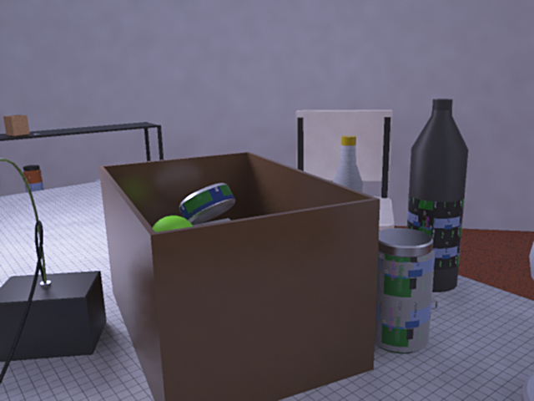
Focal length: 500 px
lens-to-jar seen at (404, 290) distance: 62.4cm
depth at the bottle seen at (439, 190): 78.1cm
the can seen at (207, 203) to the spot at pixel (175, 327) depth separation: 25.7cm
camera-nearest of the spot at pixel (249, 147) and the spot at pixel (392, 235): The spot at pixel (392, 235)
